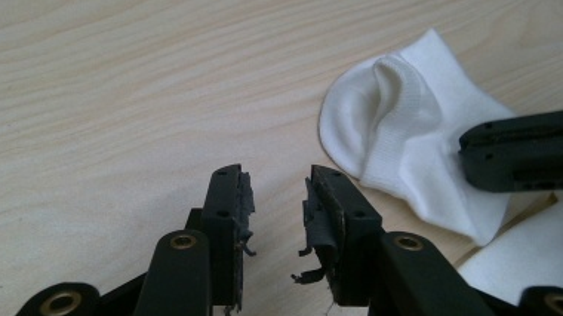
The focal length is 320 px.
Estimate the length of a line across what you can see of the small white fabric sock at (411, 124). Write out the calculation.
Physical size ≈ 10.4 cm
Endpoints: (355, 66), (501, 218)
Size in the image = √((501 - 355)² + (218 - 66)²) = 211 px
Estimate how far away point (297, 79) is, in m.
0.17
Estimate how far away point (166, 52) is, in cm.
16.4
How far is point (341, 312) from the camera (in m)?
0.12
